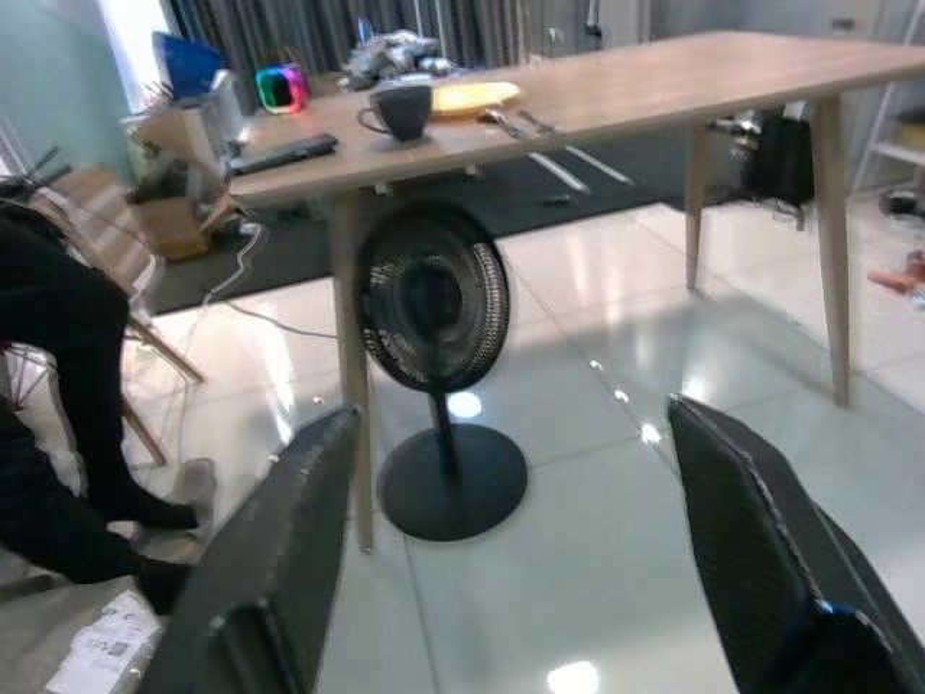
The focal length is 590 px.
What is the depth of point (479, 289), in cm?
100.1
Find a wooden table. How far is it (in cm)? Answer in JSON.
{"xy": [607, 101], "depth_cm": 92.8}
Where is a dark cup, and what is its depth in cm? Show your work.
Pixel: (402, 110)
Endpoints: (394, 86), (394, 136)
Size in pixels = 136 − 86 = 50 px
Physical size ≈ 6.7 cm
Distance = focal length × physical size ÷ size in pixels = 590 × 6.7 ÷ 50 = 79.1 cm
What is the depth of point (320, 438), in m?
0.095
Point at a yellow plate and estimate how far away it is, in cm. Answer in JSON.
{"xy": [476, 97], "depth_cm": 97.4}
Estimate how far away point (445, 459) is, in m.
1.214
